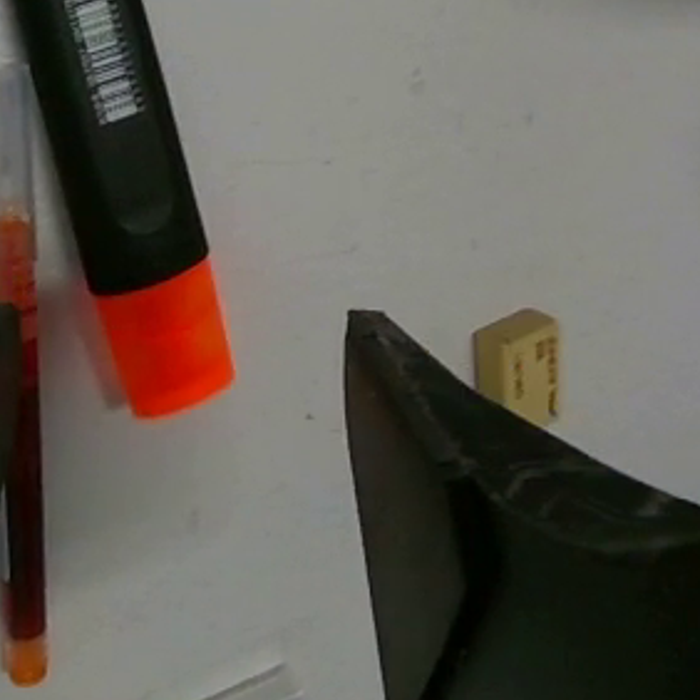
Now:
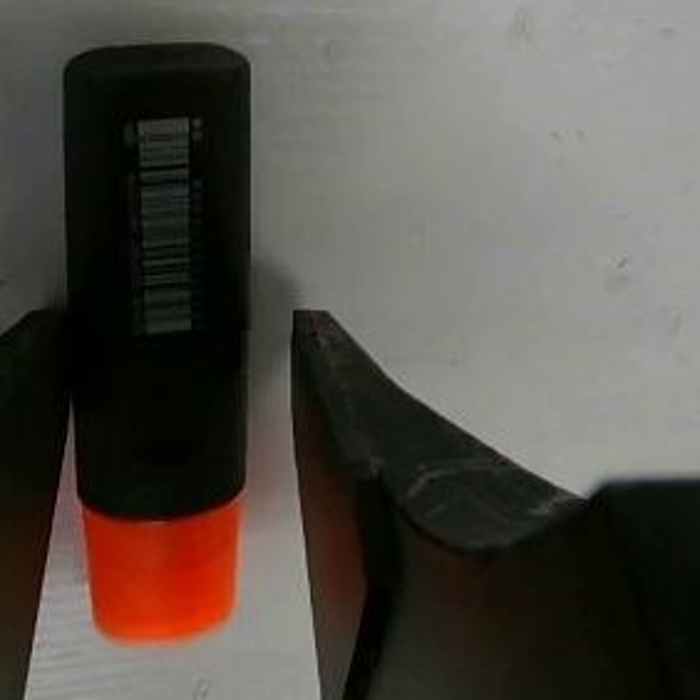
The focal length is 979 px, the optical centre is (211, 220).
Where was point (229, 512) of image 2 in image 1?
[204, 270]
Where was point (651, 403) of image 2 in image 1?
[462, 189]
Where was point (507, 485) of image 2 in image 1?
on the gripper
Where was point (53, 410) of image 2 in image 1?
on the gripper
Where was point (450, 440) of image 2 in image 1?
on the gripper
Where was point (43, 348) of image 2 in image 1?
on the gripper
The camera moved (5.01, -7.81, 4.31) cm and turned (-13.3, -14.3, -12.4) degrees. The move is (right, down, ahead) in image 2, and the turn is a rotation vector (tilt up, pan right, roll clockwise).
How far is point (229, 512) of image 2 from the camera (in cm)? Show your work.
Same point in image 1: (204, 270)
Lens distortion: small
With the camera's turn undone = (204, 270) rotated by (13.3, 14.3, 12.4) degrees = (468, 64)
Parallax in y = 64 - 512 = -448 px
Pixels from centre = 64 - 220 = -156 px
Depth = (focal length * move down - pixels from centre * move ahead) / parallax = (979 * (-7.81) - (-156) * 4.31) / (-448) = (-7645.99 - (-672.36)) / (-448) = -6973.63 / (-448) = 15.6 cm
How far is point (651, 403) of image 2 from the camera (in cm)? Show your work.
Same point in image 1: (462, 189)
Lens distortion: small
With the camera's turn undone = (462, 189) rotated by (13.3, 14.3, 12.4) degrees = (786, 33)
Parallax in y = 33 - 403 = -370 px
Pixels from centre = 33 - 220 = -187 px
Depth = (focal length * move down - pixels from centre * move ahead) / parallax = (979 * (-7.81) - (-187) * 4.31) / (-370) = (-7645.99 - (-805.97)) / (-370) = -6840.02 / (-370) = 18.5 cm
